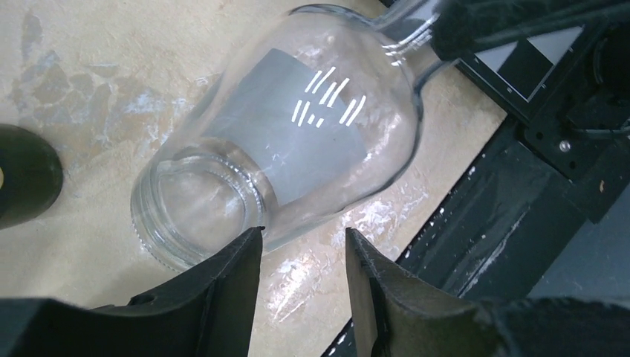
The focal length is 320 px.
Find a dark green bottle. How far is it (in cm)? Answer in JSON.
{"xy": [31, 172], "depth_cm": 21.0}
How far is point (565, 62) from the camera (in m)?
0.25
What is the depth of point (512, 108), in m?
0.25
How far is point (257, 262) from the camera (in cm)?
13.3
